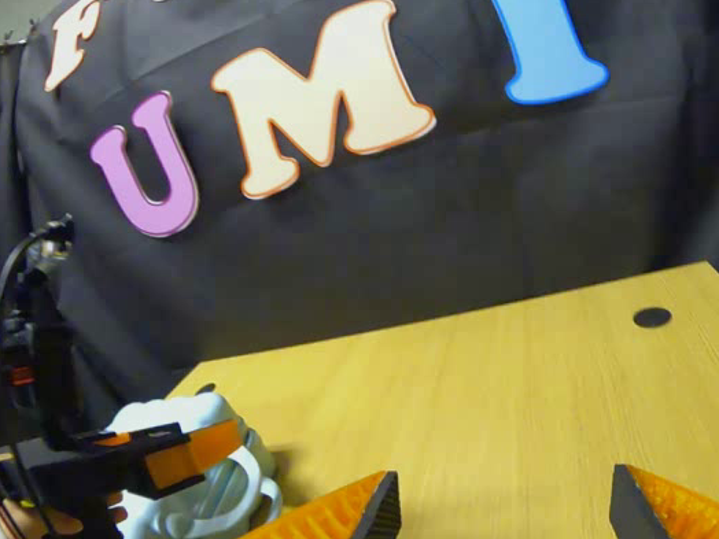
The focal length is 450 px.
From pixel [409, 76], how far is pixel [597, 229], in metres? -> It's about 0.45 metres.
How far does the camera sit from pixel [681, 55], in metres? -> Roughly 0.53 metres.
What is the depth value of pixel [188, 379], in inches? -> It's roughly 40 inches from the lens.
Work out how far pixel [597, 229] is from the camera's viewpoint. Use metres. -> About 0.68 metres.
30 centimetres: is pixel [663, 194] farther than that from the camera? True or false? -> True
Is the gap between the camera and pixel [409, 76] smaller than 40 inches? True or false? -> True
